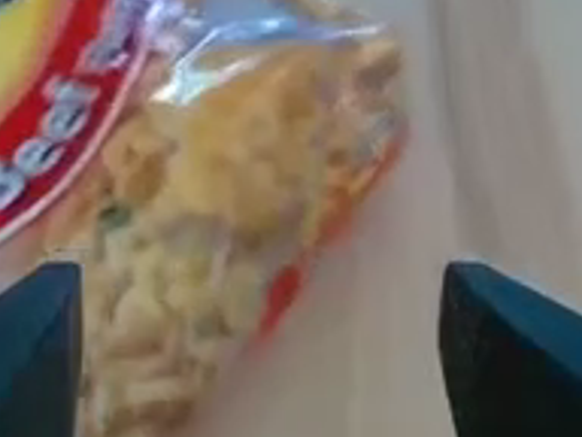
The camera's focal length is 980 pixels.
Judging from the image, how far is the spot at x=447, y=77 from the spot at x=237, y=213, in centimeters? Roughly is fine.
~9 centimeters

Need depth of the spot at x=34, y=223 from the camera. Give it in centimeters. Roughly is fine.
~14 centimeters

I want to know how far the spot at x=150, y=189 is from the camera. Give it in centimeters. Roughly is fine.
~15 centimeters

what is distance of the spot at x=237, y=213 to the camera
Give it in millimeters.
~154 millimeters

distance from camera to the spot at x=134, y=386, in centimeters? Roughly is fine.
~14 centimeters

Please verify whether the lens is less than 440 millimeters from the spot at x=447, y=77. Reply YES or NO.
YES

